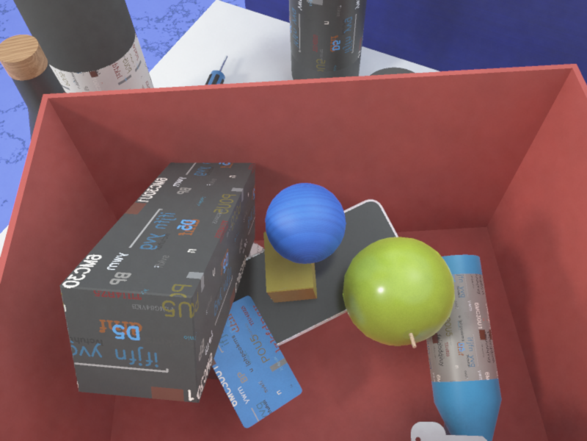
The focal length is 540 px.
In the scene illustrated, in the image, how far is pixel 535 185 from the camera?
0.450m

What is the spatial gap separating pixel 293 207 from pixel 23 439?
214 mm

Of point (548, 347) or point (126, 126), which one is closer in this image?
point (126, 126)

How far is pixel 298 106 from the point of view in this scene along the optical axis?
0.399 metres

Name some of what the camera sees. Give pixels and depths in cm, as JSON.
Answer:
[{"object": "box", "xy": [163, 284], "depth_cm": 27.9}]

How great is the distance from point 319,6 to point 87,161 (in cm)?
29.3

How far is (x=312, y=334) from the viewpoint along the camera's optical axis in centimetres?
50.8

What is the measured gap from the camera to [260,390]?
40.2 cm

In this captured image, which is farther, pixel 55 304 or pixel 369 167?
pixel 369 167

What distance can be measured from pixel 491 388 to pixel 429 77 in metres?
0.232

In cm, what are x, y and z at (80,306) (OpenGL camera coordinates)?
(-11.0, -4.5, -27.8)

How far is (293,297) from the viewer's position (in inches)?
16.19

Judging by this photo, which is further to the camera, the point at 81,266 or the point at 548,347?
the point at 548,347

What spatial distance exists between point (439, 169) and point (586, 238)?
13.8cm

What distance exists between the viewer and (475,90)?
39.5cm

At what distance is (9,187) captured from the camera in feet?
5.836

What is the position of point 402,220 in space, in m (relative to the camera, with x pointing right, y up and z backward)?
(0.111, 0.000, -0.546)

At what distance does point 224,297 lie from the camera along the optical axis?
0.357 meters
